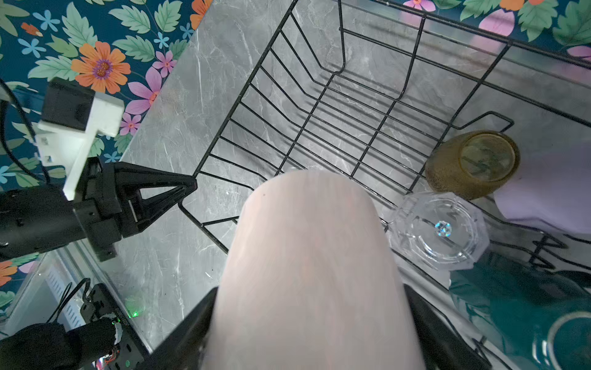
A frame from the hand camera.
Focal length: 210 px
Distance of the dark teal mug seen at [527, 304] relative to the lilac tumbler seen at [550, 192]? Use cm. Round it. About 10 cm, straight-line.
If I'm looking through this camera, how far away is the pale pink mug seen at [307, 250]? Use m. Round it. About 0.07 m.
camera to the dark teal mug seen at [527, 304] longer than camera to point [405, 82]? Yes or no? No
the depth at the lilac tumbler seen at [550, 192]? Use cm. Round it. Roughly 18 cm.
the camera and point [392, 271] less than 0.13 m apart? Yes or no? Yes
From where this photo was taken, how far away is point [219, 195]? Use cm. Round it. Depth: 40 cm.
